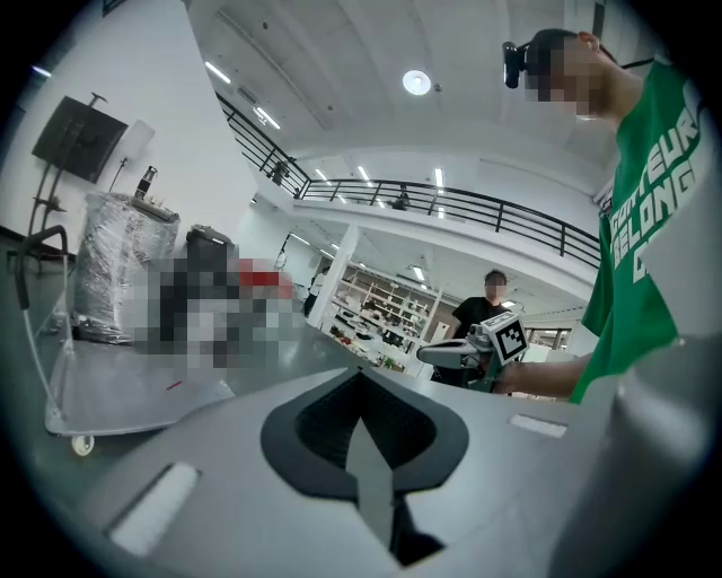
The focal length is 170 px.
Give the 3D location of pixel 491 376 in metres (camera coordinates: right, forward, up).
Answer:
(0.226, 0.235, -0.157)

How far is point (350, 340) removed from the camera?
3.680m

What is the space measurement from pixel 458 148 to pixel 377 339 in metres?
4.892

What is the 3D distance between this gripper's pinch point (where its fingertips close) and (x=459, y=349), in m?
0.241

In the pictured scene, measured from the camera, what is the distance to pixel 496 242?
2294mm

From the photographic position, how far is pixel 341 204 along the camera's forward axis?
146.47 inches

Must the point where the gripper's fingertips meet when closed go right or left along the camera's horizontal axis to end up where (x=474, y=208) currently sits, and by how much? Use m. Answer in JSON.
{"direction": "right", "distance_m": 2.333}

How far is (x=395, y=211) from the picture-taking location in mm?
3112

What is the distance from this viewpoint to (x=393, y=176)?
5925mm

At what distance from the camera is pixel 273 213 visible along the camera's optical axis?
5285 millimetres

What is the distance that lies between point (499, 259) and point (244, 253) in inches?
259.38

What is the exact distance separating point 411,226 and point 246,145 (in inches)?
173.76

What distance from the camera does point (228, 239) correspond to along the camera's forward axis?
1.755 m

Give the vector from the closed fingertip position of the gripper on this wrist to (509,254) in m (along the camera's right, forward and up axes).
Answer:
(2.394, 2.132, 0.571)

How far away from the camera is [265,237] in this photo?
5.367 m

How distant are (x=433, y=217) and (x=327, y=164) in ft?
21.844

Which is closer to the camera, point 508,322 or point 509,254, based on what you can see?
point 508,322

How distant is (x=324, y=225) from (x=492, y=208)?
15.730ft

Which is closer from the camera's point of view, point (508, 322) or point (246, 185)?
point (508, 322)

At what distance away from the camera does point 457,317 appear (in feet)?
4.779

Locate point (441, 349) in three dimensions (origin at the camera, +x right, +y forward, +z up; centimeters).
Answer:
(14.8, 28.8, -11.6)

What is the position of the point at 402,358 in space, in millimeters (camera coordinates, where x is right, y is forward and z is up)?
(760, 2983, -1336)

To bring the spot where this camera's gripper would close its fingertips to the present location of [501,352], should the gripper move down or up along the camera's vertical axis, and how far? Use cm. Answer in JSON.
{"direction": "down", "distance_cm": 5.5}

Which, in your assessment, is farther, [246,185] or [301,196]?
[301,196]

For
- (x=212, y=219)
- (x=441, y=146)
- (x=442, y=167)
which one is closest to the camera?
(x=212, y=219)

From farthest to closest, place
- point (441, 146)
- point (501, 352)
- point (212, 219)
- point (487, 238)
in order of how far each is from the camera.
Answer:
1. point (441, 146)
2. point (487, 238)
3. point (212, 219)
4. point (501, 352)

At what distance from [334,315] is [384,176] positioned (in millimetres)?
5768
